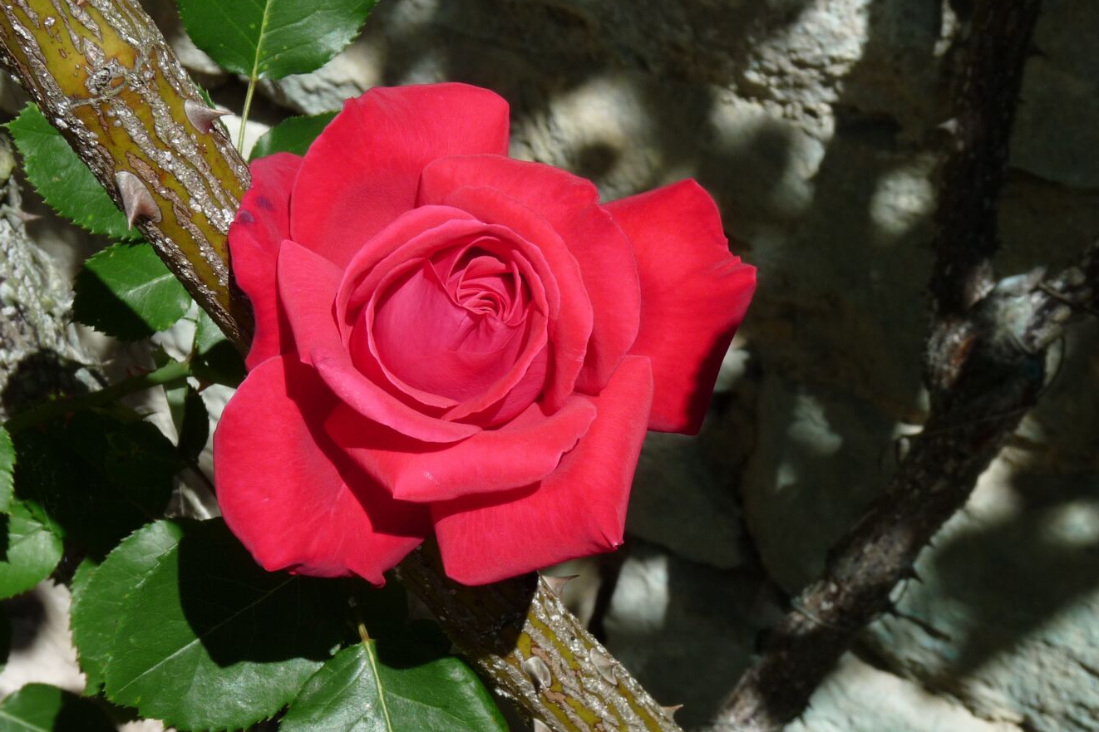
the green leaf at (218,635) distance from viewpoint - 35.5 cm.
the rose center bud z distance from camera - 27.9 cm.
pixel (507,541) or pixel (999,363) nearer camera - Pixel (507,541).
